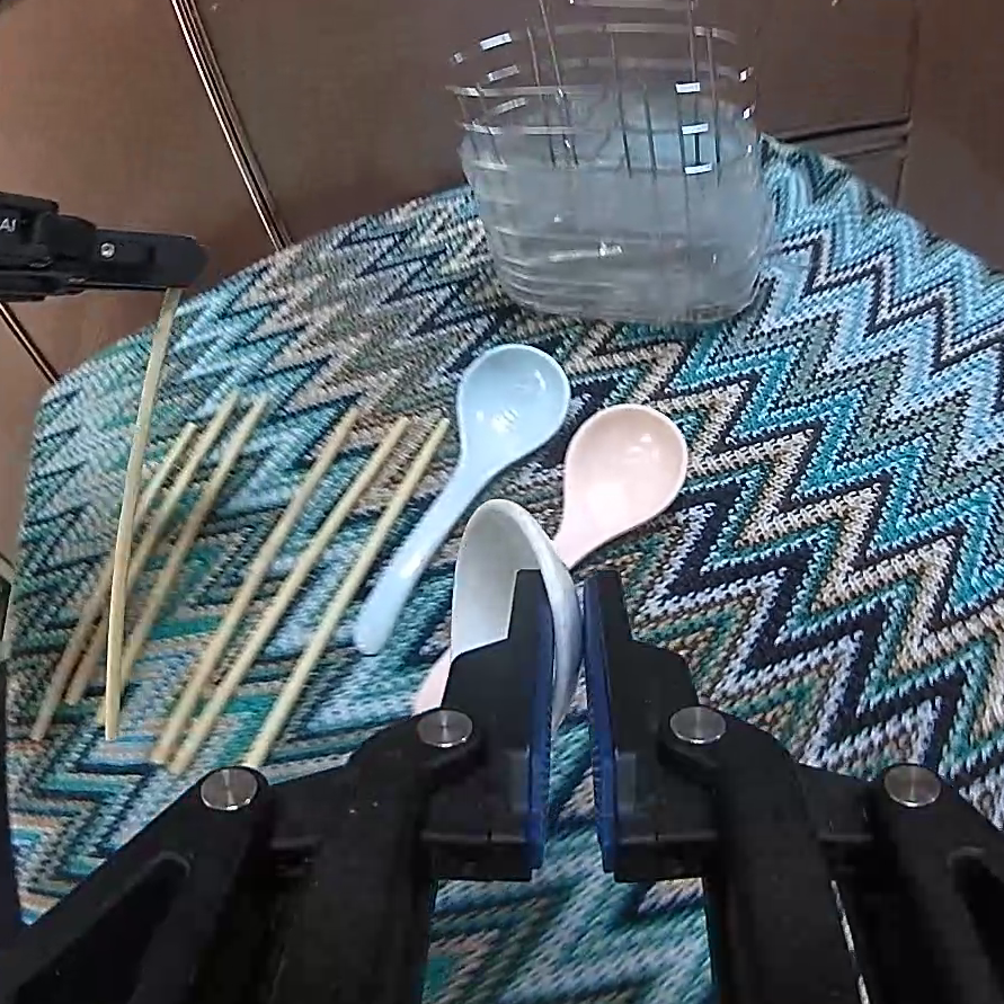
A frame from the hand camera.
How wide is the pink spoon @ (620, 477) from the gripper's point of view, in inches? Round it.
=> Approx. 2 in.
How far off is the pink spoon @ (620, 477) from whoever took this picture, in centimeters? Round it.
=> Approx. 28 cm.
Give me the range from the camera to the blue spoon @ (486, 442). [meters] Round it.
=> Approx. 0.30 m.
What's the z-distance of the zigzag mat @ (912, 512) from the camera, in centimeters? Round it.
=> Approx. 26 cm.
